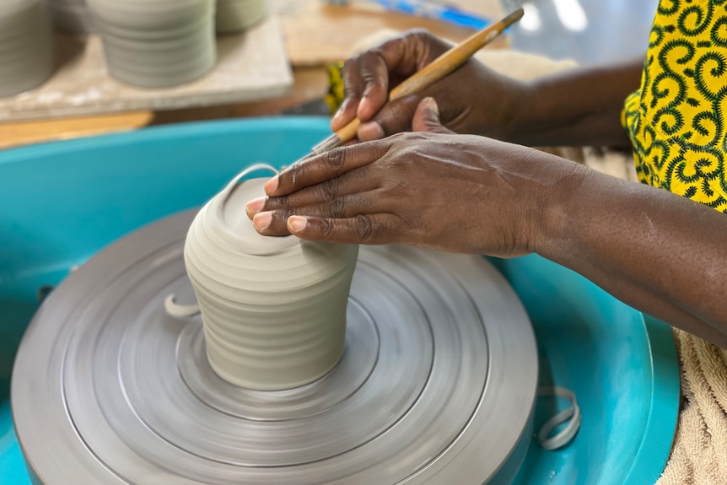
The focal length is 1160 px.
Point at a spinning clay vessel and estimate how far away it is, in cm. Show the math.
Pixel: (266, 295)
Edges: (214, 197), (310, 381)
Size in pixels = sqrt((310 - 214)^2 + (381 - 197)^2) = 208 px
Actual size: about 11.0 cm
Depth = focal length * actual size / size in pixels = 1160 * 11.0 / 208 = 61.3 cm
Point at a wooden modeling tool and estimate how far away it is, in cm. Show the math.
Pixel: (426, 76)
Edges: (296, 162), (522, 10)
Size in pixels = sqrt((522 - 296)^2 + (162 - 10)^2) = 272 px
Actual size: about 16.0 cm
Depth = focal length * actual size / size in pixels = 1160 * 16.0 / 272 = 68.2 cm
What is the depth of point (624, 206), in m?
0.575
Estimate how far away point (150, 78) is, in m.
0.924
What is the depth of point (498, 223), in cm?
58.6
